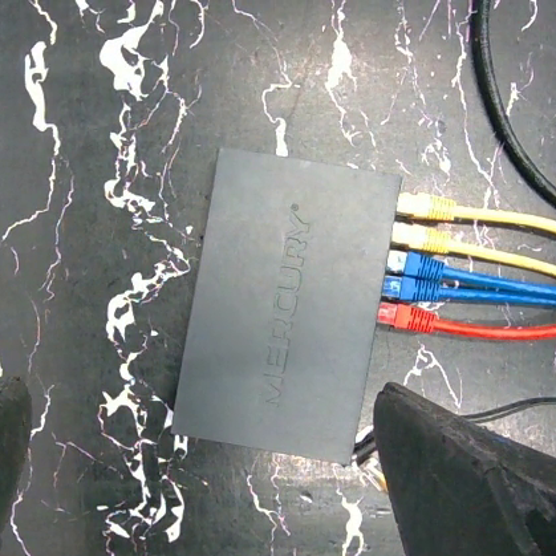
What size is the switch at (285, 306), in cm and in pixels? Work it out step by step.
Real size ≈ 15.6 cm
Edges: (261, 448), (310, 162)
Apparent size = √((310 - 261)² + (448 - 162)²) = 290 px
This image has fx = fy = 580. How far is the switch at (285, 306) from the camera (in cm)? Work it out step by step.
Depth = focal length × real size / apparent size = 580 × 15.6 / 290 = 31.2 cm
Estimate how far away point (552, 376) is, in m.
0.326
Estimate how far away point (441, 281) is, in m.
0.319
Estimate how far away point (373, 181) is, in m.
0.305
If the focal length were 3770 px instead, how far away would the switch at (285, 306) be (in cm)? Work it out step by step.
Depth = focal length × real size / apparent size = 3770 × 15.6 / 290 = 202.8 cm
